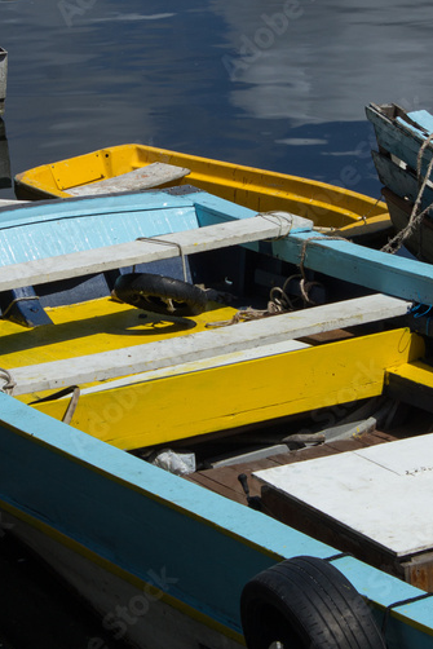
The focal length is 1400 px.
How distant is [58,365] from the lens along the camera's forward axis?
7094 mm

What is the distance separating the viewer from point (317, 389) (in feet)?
24.0

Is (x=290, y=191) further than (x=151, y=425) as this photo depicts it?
Yes

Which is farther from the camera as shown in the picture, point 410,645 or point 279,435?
point 279,435

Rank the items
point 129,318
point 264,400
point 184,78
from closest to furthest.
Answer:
point 264,400 → point 129,318 → point 184,78

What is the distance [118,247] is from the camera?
8015mm

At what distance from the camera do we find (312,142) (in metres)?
13.3

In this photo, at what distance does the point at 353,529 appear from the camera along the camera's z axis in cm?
543

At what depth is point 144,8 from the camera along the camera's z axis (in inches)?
679

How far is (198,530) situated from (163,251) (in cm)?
274

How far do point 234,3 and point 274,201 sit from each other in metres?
7.64

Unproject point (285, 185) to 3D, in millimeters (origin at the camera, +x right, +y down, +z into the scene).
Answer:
(515, -1043, 10504)

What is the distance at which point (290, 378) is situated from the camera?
7210 mm

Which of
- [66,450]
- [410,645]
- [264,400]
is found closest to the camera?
[410,645]

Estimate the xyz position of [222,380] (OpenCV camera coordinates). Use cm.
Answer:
(3, 28, 705)

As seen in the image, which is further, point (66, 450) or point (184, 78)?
point (184, 78)

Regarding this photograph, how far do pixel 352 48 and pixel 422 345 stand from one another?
28.9ft

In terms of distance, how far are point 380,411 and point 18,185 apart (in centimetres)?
449

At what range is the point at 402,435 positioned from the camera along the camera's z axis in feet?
24.3

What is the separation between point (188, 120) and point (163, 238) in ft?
19.5

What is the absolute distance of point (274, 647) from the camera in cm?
518

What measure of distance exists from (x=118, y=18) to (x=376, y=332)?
1012 cm

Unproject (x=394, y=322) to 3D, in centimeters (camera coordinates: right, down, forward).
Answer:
(100, -1, 787)
